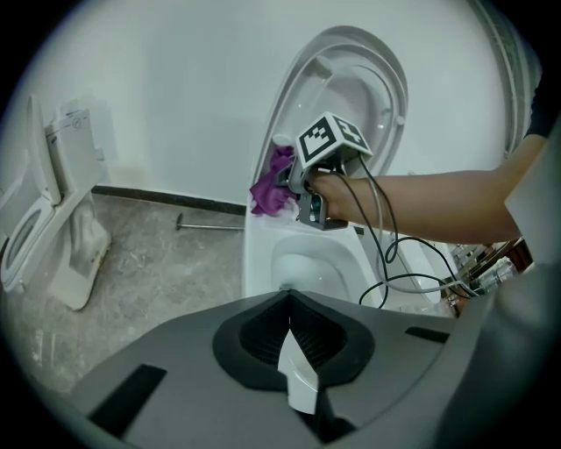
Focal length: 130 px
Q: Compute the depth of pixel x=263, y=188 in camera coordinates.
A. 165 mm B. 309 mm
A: B.
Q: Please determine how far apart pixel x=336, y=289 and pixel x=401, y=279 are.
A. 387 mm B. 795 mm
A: A.
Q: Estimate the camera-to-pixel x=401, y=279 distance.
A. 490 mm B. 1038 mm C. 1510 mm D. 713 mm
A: A.
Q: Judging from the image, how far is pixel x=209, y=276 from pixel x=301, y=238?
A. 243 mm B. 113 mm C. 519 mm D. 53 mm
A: C.
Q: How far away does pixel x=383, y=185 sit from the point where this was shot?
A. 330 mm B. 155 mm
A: B.
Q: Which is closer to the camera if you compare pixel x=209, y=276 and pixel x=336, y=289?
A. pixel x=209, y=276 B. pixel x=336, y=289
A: B.
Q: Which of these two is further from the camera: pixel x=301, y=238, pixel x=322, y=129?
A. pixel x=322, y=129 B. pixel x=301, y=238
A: B.
